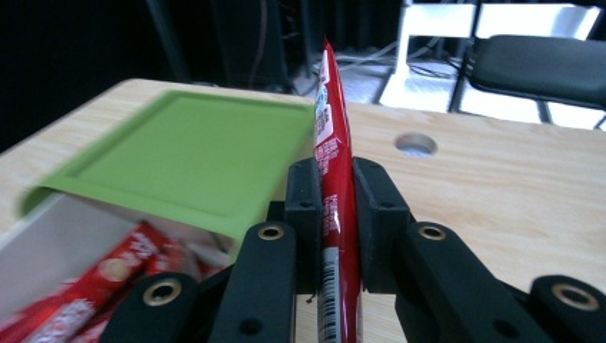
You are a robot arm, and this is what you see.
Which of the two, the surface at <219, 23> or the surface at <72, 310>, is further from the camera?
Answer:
The surface at <219, 23>.
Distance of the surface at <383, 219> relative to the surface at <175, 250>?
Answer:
About 0.188 m.
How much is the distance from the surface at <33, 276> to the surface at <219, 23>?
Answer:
About 1.387 m.
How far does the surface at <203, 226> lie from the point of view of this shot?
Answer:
About 0.146 m.
